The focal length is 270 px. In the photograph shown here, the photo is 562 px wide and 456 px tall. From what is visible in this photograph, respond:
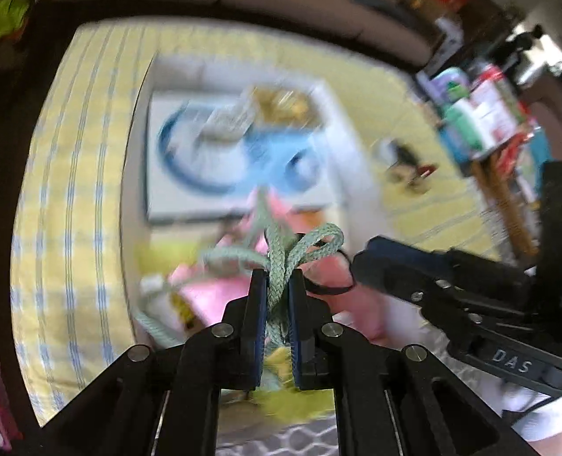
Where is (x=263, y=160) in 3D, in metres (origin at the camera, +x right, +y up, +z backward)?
(-0.016, 0.064, -0.251)

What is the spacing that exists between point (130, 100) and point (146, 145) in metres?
0.106

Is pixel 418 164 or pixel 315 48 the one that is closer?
pixel 418 164

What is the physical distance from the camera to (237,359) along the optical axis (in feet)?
0.246

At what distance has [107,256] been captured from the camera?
190 millimetres

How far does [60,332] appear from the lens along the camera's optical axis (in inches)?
5.81

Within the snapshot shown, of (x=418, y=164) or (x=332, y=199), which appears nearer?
(x=332, y=199)

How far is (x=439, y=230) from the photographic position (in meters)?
0.396

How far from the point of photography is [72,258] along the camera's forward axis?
0.174 metres

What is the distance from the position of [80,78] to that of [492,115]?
94.1 cm

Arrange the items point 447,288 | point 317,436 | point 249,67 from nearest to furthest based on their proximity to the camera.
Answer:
point 447,288, point 317,436, point 249,67

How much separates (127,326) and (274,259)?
14.6 cm

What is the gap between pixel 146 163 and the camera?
201 millimetres

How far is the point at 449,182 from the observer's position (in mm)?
483

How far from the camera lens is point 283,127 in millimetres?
250

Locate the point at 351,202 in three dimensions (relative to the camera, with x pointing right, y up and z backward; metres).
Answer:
(0.073, 0.026, -0.272)

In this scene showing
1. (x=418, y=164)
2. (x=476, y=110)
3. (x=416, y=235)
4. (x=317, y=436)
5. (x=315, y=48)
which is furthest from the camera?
(x=476, y=110)

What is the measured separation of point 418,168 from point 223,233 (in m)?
0.378

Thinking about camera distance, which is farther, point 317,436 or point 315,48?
point 315,48

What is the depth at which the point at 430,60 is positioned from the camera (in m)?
1.244

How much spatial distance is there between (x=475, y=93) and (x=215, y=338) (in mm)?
941

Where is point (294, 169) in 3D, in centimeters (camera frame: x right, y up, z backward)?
(1.4, 5.8, -26.3)

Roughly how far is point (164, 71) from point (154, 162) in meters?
0.097
